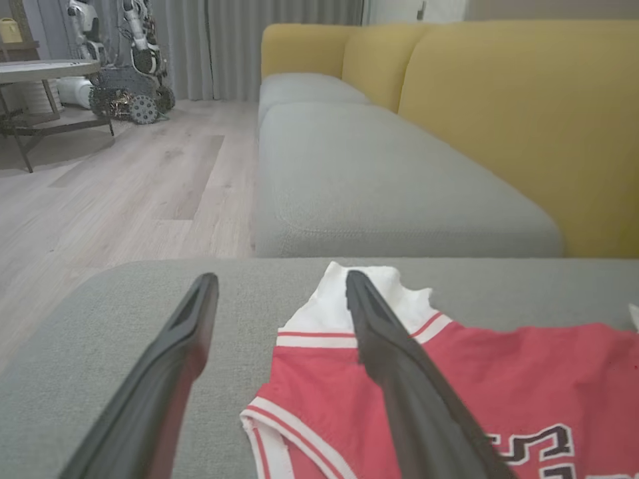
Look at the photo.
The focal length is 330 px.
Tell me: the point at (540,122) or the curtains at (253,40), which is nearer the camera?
the point at (540,122)
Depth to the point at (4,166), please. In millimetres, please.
1484 mm
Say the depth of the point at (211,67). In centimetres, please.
310.7 cm
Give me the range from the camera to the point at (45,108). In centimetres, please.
232.5 cm
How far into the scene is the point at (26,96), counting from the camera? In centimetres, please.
225.6 cm
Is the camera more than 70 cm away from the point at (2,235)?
yes
